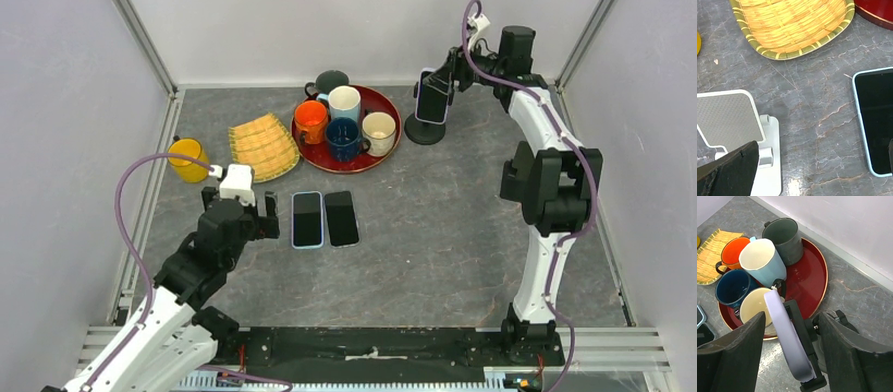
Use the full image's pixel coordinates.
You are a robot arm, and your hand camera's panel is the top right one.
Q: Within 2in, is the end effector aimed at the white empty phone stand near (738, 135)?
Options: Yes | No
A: No
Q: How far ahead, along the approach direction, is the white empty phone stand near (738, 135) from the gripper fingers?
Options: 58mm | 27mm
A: 58mm
